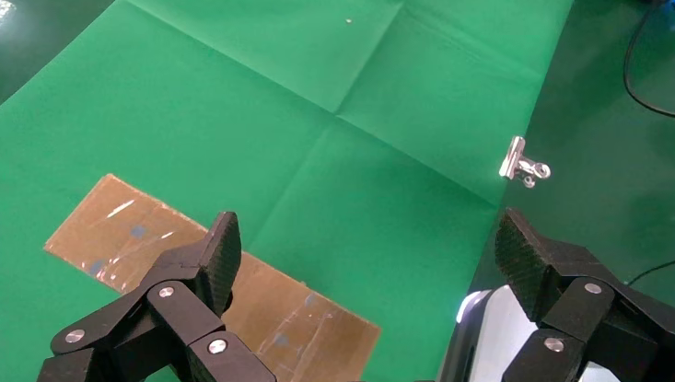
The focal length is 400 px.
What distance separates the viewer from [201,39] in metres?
0.570

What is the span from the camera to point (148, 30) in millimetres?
556

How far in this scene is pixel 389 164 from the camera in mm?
560

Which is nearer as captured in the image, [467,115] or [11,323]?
[11,323]

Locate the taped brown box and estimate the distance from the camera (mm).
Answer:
(301,320), 447 mm

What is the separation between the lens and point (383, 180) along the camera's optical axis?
1.798 feet

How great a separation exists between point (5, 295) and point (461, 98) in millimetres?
635

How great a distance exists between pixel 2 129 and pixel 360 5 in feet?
1.714

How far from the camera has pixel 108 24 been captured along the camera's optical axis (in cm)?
54.6

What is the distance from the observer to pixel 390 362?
1.510 ft

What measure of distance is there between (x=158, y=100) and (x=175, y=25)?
0.126m

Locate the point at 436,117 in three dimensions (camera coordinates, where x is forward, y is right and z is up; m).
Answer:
(0.611, 0.150, 0.112)

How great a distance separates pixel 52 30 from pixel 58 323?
37.4cm

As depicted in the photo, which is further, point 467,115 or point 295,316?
point 467,115

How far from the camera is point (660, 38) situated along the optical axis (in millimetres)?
2028

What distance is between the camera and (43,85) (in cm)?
49.5

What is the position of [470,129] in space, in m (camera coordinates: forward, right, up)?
(0.617, 0.204, 0.095)
